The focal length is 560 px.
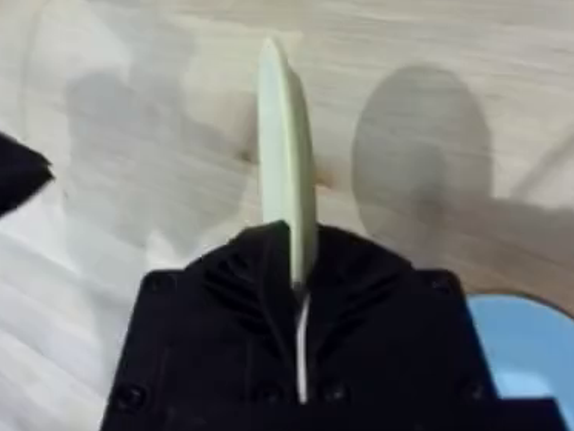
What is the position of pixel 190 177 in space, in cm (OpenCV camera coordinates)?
(-7.1, -2.8, 41.3)

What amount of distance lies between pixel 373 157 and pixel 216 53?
14.1 centimetres

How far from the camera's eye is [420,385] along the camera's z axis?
117 mm

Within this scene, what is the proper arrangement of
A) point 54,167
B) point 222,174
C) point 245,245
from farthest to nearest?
point 54,167
point 222,174
point 245,245

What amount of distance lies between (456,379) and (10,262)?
51.3 cm

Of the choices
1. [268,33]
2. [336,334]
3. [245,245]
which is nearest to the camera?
[336,334]

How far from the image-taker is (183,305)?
144 millimetres

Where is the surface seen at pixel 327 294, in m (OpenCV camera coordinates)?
(0.010, 0.021, 0.147)

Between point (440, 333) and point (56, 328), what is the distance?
452 millimetres

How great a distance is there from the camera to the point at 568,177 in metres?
0.282

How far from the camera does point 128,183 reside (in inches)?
17.63

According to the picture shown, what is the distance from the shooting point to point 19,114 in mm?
516

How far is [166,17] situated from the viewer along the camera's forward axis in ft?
1.359

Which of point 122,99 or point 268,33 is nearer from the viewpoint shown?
point 268,33

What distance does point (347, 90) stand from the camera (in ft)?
1.120

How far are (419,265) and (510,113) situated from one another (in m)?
0.099

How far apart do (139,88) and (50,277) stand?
0.196 meters

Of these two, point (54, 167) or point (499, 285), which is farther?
point (54, 167)

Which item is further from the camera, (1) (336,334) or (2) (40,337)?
(2) (40,337)

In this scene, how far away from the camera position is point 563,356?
0.935ft

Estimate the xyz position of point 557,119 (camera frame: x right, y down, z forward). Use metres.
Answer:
(0.137, -0.049, 0.281)

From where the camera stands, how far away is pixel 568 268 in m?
0.286

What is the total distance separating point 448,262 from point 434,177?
0.159 feet
